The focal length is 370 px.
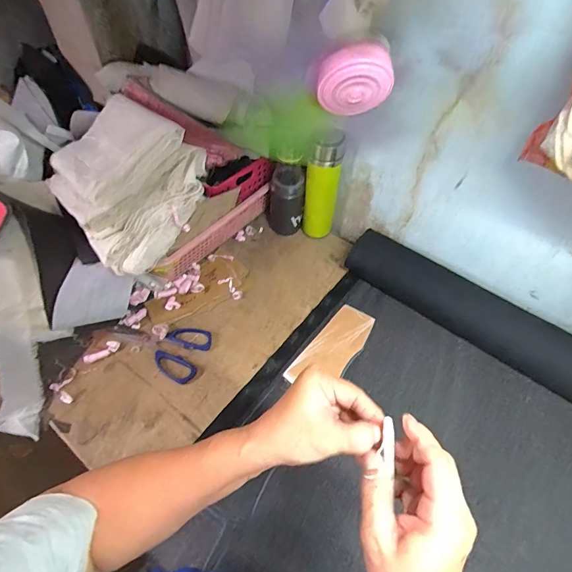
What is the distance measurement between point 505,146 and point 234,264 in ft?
1.621

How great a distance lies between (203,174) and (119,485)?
1.471ft

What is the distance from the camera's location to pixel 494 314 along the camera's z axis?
2.178 ft

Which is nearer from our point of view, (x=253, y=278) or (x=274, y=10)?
(x=274, y=10)

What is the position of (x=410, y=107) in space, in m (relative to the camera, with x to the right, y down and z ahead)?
(0.188, -0.270, 0.557)

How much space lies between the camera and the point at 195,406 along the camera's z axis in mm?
584

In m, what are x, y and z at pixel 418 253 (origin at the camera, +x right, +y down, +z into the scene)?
(0.259, -0.064, 0.717)

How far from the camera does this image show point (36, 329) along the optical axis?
0.571 m

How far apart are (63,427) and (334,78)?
604mm

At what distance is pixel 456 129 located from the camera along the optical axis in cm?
53.0

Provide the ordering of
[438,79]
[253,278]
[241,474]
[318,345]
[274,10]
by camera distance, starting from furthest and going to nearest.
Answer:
1. [253,278]
2. [318,345]
3. [438,79]
4. [274,10]
5. [241,474]

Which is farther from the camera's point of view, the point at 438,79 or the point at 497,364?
the point at 497,364

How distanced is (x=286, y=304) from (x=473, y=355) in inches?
13.49

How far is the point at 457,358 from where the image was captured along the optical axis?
2.094ft

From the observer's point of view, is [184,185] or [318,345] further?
[318,345]

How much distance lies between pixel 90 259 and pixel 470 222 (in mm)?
640

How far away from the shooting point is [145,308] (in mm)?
675

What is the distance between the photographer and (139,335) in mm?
655

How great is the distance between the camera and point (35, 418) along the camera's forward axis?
556 mm

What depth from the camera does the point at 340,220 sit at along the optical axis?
81.2 cm

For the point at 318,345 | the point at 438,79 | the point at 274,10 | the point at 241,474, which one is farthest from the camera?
the point at 318,345

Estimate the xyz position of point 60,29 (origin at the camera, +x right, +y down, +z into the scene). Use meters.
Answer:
(-0.406, -0.463, 0.662)

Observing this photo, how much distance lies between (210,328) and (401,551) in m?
0.492
